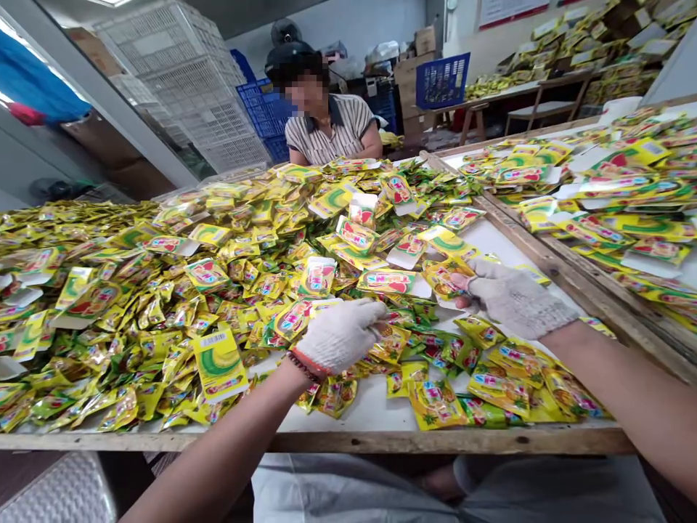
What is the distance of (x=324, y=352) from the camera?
0.235 metres

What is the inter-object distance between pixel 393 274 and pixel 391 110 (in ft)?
14.585

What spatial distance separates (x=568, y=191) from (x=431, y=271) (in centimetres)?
42.7

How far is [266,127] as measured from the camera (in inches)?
71.08

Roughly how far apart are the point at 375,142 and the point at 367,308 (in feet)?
3.527

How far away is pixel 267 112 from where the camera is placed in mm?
1646

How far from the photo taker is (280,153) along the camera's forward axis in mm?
1882

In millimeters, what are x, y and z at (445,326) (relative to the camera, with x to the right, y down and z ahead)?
(153, 137, 357)

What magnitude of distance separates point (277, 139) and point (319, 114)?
111.0cm

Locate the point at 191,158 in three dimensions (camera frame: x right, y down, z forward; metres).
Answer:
(-1.781, -1.543, 2.597)

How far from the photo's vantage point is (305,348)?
246 millimetres

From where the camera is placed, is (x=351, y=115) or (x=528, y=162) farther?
(x=351, y=115)

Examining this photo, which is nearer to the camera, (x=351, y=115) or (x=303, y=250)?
(x=303, y=250)

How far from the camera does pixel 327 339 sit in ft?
0.806

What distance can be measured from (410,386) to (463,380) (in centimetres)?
6.8

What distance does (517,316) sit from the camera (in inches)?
9.16

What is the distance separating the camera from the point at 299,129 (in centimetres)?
103.5

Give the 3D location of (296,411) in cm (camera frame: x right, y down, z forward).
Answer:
(-7.2, 27.6, 31.1)

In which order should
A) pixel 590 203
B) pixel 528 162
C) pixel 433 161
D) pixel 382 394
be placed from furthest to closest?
pixel 433 161 → pixel 528 162 → pixel 590 203 → pixel 382 394

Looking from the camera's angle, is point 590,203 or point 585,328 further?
point 590,203

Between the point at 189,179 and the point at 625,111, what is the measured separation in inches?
113.13

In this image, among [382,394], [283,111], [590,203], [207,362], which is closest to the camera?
[382,394]

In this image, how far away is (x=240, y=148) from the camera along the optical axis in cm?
197.5
